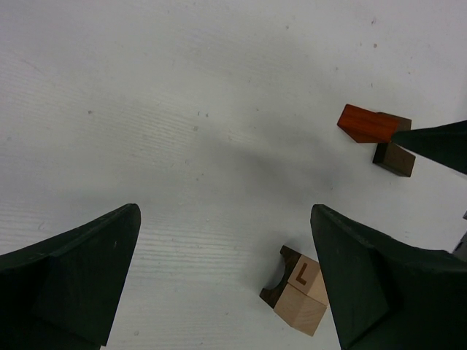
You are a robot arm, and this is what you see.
Vertical direction in the photo, the dark notched block at (392, 158) to the light tan block at (302, 313): down.
For the dark notched block at (392, 158) to get to the light tan block at (302, 313), it must be dragged across the image to the left.
